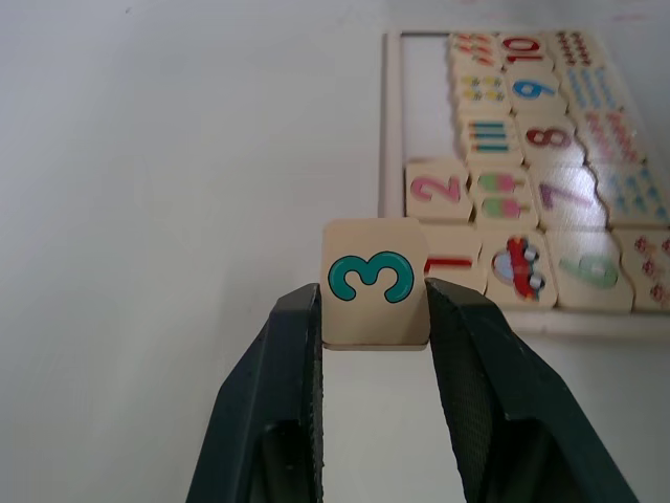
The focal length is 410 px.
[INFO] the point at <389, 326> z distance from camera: 0.10 meters
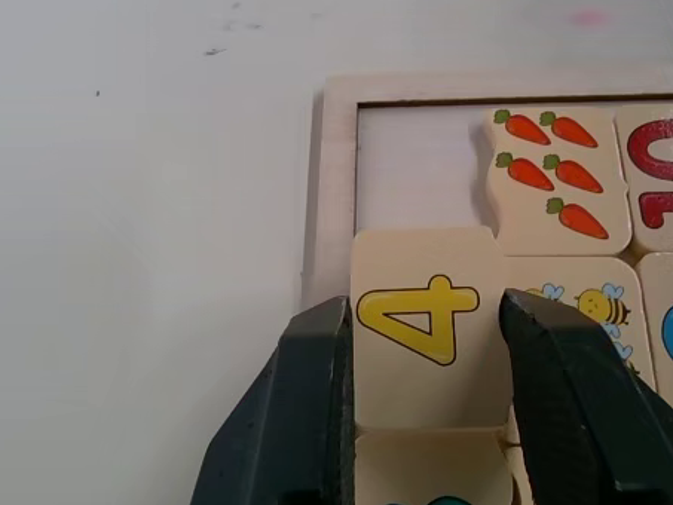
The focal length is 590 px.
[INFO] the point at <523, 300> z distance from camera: 0.09 meters
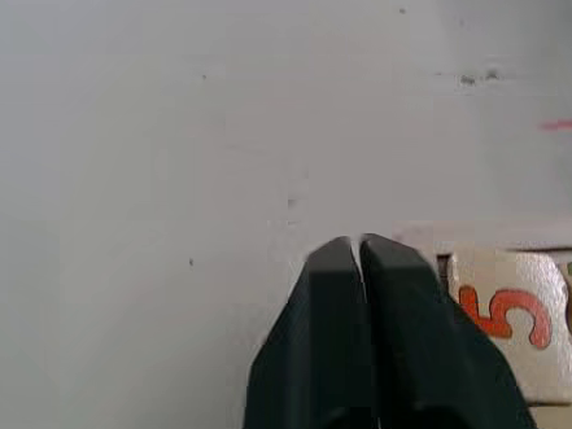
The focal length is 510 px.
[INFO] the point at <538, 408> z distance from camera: 0.11 meters
